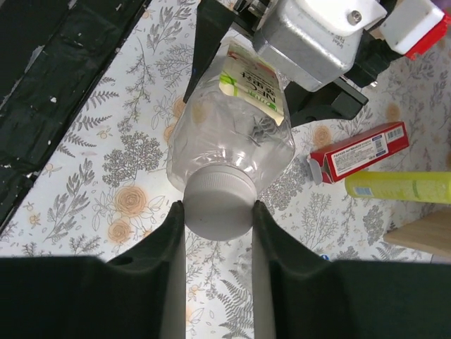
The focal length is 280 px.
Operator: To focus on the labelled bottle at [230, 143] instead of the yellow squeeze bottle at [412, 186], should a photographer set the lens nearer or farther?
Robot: nearer
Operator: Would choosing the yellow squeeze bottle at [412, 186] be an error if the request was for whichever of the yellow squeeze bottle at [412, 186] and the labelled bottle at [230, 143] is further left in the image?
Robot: yes
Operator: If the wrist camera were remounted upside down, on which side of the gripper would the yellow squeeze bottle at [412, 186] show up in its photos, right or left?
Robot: left
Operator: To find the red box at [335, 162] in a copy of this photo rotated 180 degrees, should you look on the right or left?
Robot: left
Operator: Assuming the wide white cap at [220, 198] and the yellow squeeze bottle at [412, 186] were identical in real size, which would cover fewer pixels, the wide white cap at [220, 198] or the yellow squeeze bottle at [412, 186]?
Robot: the yellow squeeze bottle
